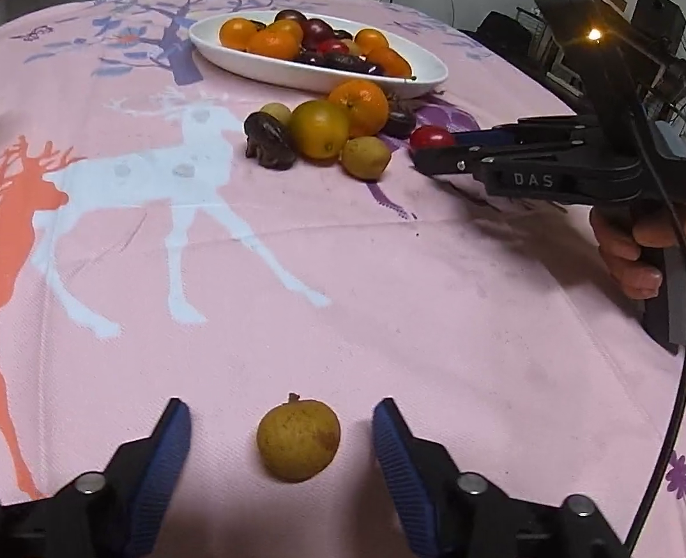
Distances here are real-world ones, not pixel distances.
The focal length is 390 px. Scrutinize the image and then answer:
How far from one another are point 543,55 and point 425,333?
1.73 meters

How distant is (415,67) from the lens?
0.39m

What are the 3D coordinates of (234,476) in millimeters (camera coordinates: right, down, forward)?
(-32, 60, 106)

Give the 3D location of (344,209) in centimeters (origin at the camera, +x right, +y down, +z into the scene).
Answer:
(0.1, -3.6, 20.6)

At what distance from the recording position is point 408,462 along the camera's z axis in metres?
0.09

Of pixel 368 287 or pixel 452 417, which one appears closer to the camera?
pixel 452 417

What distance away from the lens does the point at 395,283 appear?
6.96 inches

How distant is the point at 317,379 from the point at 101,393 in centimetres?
7.6

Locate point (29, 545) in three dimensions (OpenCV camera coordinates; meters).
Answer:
(-0.061, 0.054, 0.046)

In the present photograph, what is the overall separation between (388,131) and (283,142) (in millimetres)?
99

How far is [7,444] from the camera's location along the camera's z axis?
3.43 inches

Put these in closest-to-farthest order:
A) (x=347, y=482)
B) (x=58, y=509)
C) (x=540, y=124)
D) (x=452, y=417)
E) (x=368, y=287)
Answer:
(x=58, y=509)
(x=347, y=482)
(x=452, y=417)
(x=368, y=287)
(x=540, y=124)

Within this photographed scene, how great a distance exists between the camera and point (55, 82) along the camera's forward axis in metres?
0.25

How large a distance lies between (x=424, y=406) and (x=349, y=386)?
29 mm

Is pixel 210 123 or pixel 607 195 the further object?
pixel 210 123

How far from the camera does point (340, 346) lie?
14.7 cm

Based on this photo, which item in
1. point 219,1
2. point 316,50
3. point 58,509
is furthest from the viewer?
point 219,1

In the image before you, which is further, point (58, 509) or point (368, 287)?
point (368, 287)

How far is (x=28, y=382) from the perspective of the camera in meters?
0.10

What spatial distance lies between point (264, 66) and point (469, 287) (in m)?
0.21

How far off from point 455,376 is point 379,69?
25.1cm

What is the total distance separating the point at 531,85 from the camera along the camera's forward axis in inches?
20.08

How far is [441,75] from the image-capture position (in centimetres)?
33.8
